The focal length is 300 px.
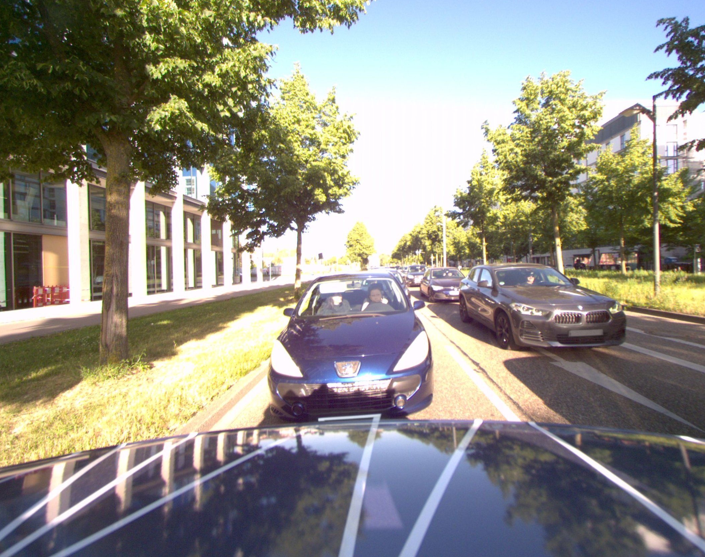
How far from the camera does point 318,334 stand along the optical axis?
3536 millimetres

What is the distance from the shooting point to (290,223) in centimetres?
1503

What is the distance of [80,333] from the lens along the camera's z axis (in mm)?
9206

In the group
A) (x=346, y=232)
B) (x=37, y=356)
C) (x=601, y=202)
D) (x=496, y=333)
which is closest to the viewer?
(x=496, y=333)

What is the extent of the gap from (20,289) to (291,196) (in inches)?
561

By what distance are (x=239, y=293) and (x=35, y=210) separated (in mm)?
10701

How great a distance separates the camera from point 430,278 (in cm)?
1268

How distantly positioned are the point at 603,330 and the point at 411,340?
3305 mm

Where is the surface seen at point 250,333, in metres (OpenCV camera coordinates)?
(-2.52, 1.37, 7.92)

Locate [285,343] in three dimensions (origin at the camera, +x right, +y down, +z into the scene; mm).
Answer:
(-722, 716, 3464)

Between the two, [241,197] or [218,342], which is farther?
[241,197]

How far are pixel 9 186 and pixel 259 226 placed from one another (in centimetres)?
831

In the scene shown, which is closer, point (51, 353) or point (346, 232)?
point (51, 353)

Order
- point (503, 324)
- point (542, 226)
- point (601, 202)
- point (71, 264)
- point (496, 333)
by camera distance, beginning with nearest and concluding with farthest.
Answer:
point (503, 324) → point (496, 333) → point (71, 264) → point (601, 202) → point (542, 226)

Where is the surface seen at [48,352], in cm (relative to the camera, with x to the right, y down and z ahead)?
(-640, 155, 705)

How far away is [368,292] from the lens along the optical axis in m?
4.36

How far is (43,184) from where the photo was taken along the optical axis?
5.54 meters

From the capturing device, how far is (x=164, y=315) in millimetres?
11198

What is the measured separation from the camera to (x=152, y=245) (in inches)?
911

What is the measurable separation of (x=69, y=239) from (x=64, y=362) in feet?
50.0

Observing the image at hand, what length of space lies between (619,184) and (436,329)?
23.8 meters

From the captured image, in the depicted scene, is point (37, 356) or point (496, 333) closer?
point (496, 333)

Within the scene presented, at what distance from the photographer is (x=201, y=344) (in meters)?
7.11
